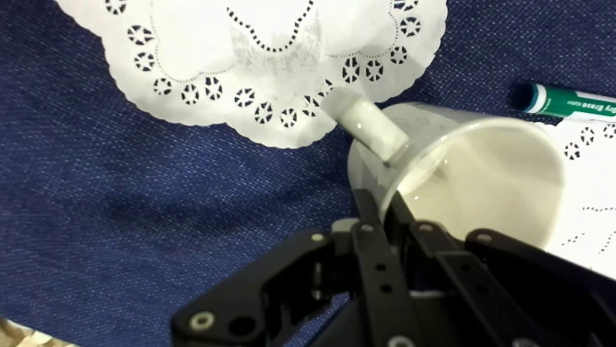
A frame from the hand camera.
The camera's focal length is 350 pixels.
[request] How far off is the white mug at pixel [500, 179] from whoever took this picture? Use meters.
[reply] 0.188
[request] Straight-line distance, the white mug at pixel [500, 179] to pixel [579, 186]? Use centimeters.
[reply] 13.7
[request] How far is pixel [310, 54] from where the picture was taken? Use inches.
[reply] 8.9
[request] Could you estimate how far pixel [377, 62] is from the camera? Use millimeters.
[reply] 230
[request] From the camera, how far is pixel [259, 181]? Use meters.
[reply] 0.259
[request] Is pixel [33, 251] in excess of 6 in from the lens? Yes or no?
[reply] Yes
